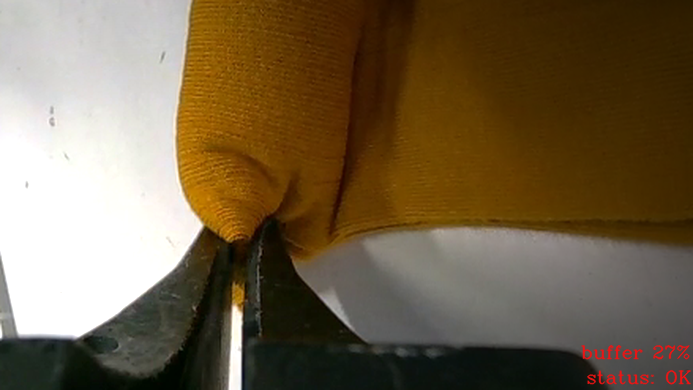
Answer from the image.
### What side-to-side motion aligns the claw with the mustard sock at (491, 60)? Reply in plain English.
The side offset from the fingertips to the mustard sock at (491, 60) works out to 0.050 meters right.

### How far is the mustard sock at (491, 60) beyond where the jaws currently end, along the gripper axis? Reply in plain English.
Moving straight along its axis, the tool tip reaches the level of the mustard sock at (491, 60) after 0.011 meters.

